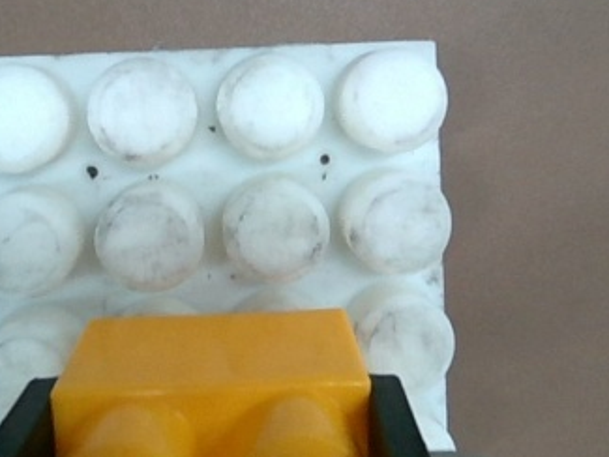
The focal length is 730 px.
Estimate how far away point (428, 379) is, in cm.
18.4
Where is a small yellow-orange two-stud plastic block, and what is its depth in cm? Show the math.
Pixel: (225, 420)
Edges: (56, 448), (365, 438)
Size in pixels = √((365 - 56)² + (448 - 438)²) = 309 px
Actual size ≈ 5.9 cm
Distance from the camera = focal length · actual size / size in pixels = 730 · 5.9 / 309 = 13.9 cm
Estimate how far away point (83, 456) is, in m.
0.126
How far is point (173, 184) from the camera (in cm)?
18.4
